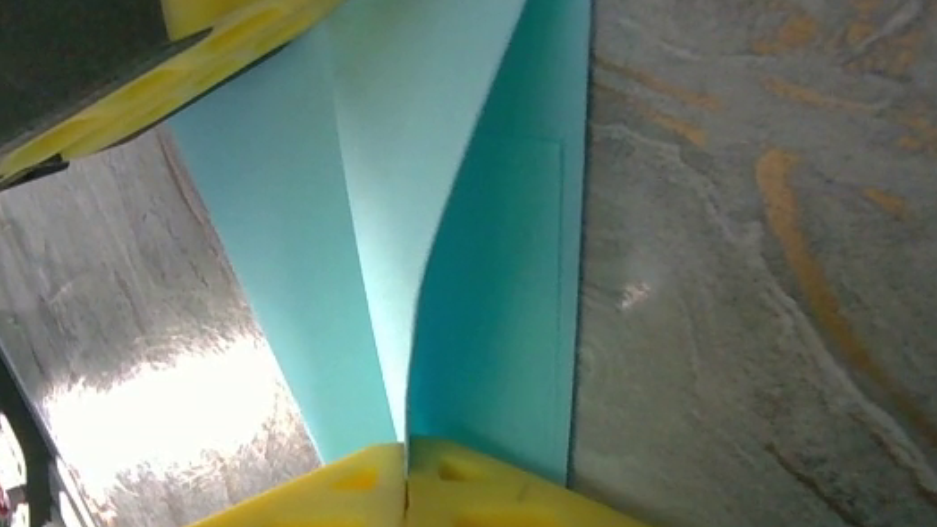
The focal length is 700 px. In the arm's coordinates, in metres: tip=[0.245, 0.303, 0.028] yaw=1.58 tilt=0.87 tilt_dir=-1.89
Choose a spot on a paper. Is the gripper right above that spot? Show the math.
Paper: pixel (331, 158)
Going straight down, the gripper lands at: (463, 446)
Offset right in the picture ≈ -0.031 m
Offset up in the picture ≈ 0.040 m
Picture right, in the arm's axes = (cos(yaw), sin(yaw)) = (cos(1.58), sin(1.58)) = (-0.009, 1.000)
Picture up, in the arm's axes = (-sin(yaw), cos(yaw)) = (-1.000, -0.009)
Move = offset right × picture right + offset up × picture up = -0.031 × (-0.009, 1.000) + 0.040 × (-1.000, -0.009) = (-0.040, -0.031) m
Target = tip + move = (0.245, 0.303) + (-0.040, -0.031) = (0.205, 0.272) m
Length of the move = √((-0.040)² + (-0.031)²) = 0.051 m
Lined up (within 0.02 m)? 0.051 ≥ 0.02, so no
